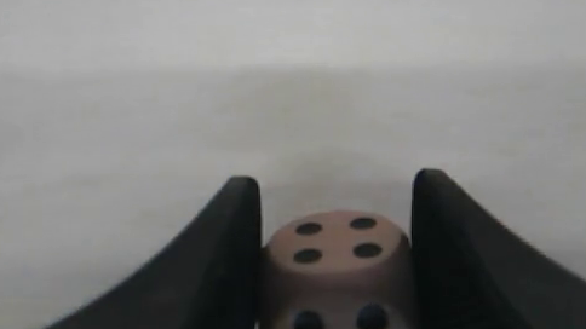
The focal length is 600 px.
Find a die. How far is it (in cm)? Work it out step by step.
Pixel: (339, 317)
Endpoints: (260, 301), (414, 301)
Size in the image = 414 − 260 = 154 px
Actual size ≈ 2.8 cm
Distance from the camera = focal length × actual size ÷ size in the image = 600 × 2.8 ÷ 154 = 10.9 cm
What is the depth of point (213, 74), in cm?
18.8
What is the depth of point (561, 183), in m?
0.19
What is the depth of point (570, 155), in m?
0.19
